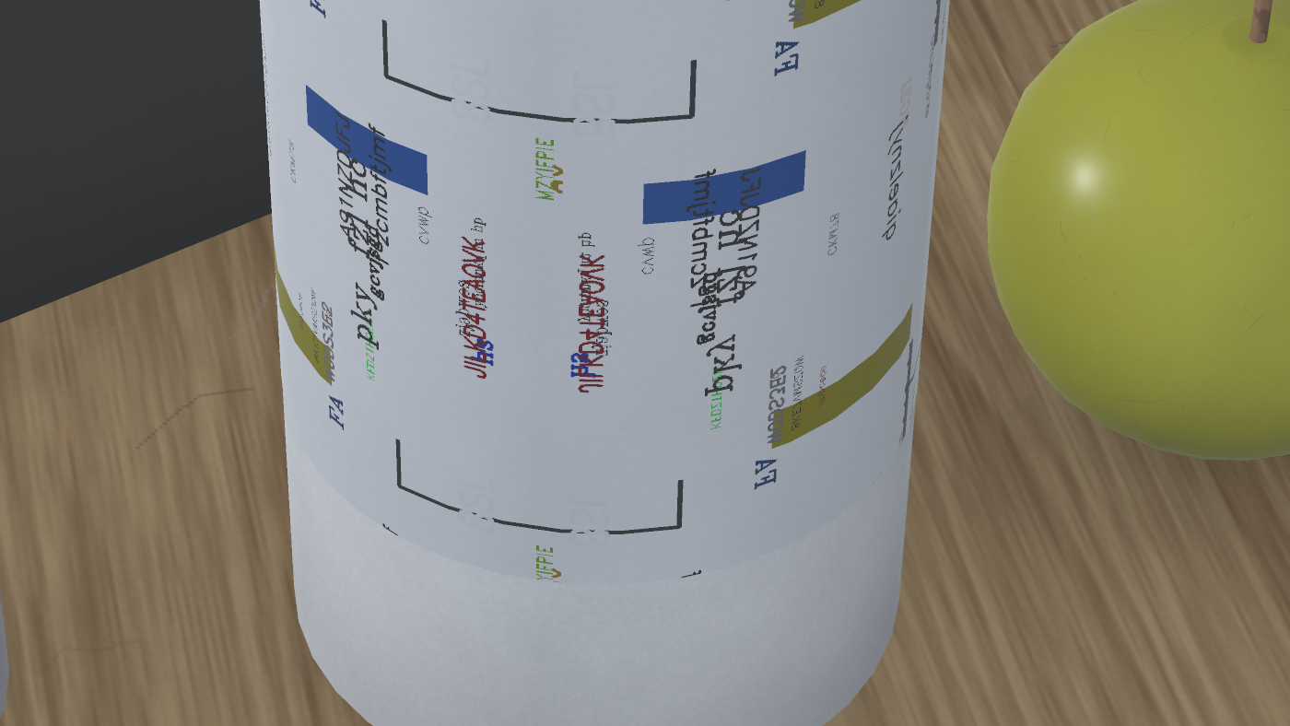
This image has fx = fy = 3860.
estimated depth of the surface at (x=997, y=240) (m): 0.569
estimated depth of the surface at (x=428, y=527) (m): 0.505
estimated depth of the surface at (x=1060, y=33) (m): 0.668
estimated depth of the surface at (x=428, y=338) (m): 0.483
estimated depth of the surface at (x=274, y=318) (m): 0.606
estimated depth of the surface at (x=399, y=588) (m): 0.516
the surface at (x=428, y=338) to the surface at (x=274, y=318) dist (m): 0.126
